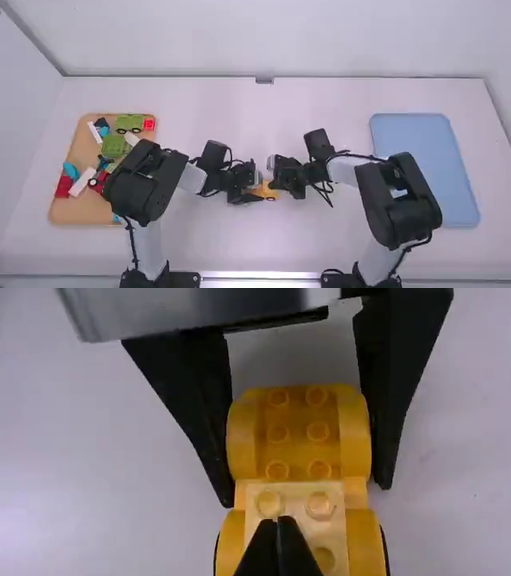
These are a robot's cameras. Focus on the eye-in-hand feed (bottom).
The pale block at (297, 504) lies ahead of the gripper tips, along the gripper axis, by 1.3 cm.
